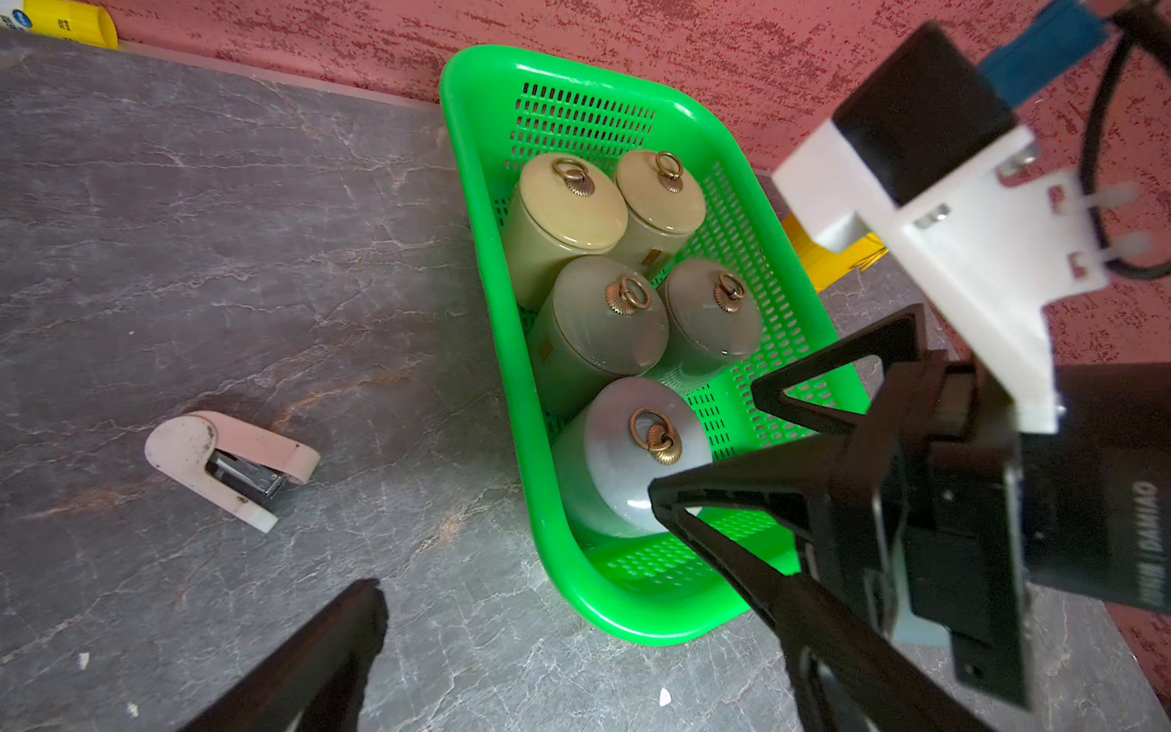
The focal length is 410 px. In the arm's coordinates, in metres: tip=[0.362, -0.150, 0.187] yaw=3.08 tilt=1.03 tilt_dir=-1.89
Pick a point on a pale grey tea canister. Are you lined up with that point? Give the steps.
Pale grey tea canister: at (624, 457)
Going straight down, the gripper lands at: (463, 602)
Gap right in the picture ≈ 0.058 m
Gap up in the picture ≈ 0.061 m
Picture right, in the arm's axes = (cos(yaw), sin(yaw)) = (cos(3.08), sin(3.08)) = (-0.998, 0.062)
Picture up, in the arm's axes = (-sin(yaw), cos(yaw)) = (-0.062, -0.998)
Move = gap right × picture right + gap up × picture up = 0.058 × (-0.998, 0.062) + 0.061 × (-0.062, -0.998) = (-0.062, -0.057) m
Goal = tip + move = (0.362, -0.150) + (-0.062, -0.057) = (0.300, -0.207) m
Length of the move = √((-0.062)² + (-0.057)²) = 0.084 m
Lined up (within 0.02 m)? 0.084 ≥ 0.02, so no
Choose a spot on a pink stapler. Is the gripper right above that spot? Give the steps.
Pink stapler: at (228, 462)
Going straight down, the gripper lands at: (463, 602)
Gap right in the picture ≈ -0.128 m
Gap up in the picture ≈ 0.058 m
Picture right, in the arm's axes = (cos(yaw), sin(yaw)) = (cos(3.08), sin(3.08)) = (-0.998, 0.062)
Picture up, in the arm's axes = (-sin(yaw), cos(yaw)) = (-0.062, -0.998)
Move = gap right × picture right + gap up × picture up = -0.128 × (-0.998, 0.062) + 0.058 × (-0.062, -0.998) = (0.124, -0.066) m
Goal = tip + move = (0.362, -0.150) + (0.124, -0.066) = (0.486, -0.216) m
Length of the move = √(0.124² + (-0.066)²) = 0.140 m
Lined up (within 0.02 m)? 0.140 ≥ 0.02, so no
